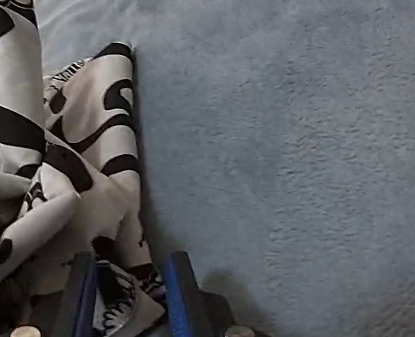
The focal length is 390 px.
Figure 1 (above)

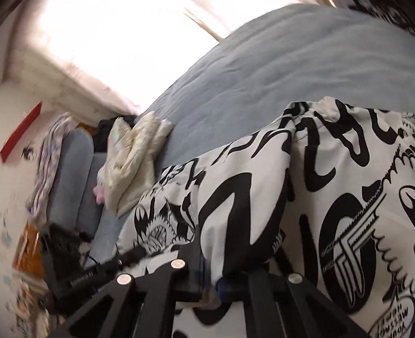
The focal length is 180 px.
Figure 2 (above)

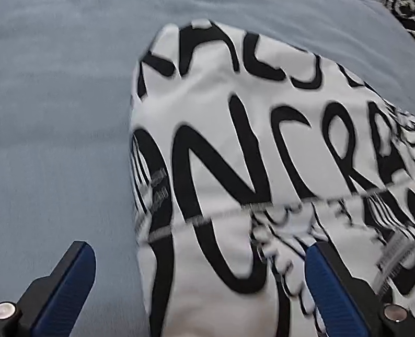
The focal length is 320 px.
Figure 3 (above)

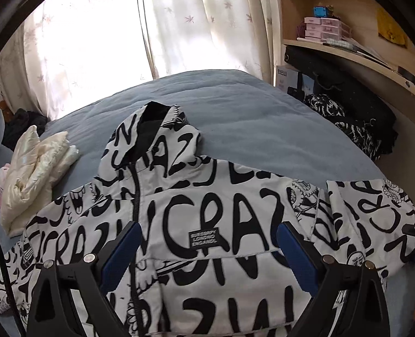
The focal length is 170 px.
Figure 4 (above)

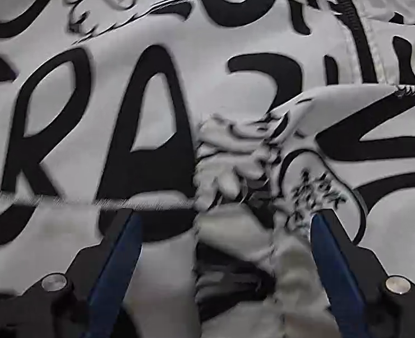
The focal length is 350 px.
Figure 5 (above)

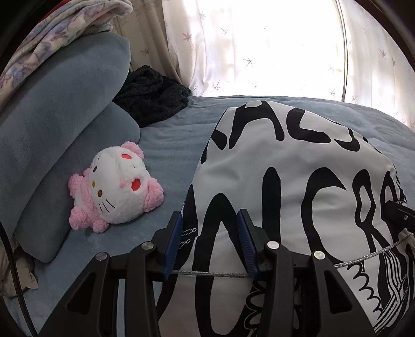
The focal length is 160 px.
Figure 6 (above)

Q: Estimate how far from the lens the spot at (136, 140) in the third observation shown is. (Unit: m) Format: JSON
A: {"value_m": 0.244}
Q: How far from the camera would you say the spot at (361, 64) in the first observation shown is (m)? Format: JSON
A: {"value_m": 0.173}
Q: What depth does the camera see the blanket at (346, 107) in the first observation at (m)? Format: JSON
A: {"value_m": 0.165}
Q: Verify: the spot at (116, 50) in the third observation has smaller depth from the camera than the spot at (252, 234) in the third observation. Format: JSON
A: {"value": false}
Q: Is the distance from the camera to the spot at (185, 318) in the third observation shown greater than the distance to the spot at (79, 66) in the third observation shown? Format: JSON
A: {"value": false}
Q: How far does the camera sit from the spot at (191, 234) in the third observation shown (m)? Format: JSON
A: {"value_m": 0.193}
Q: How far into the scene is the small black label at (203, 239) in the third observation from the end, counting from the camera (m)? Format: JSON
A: {"value_m": 0.224}
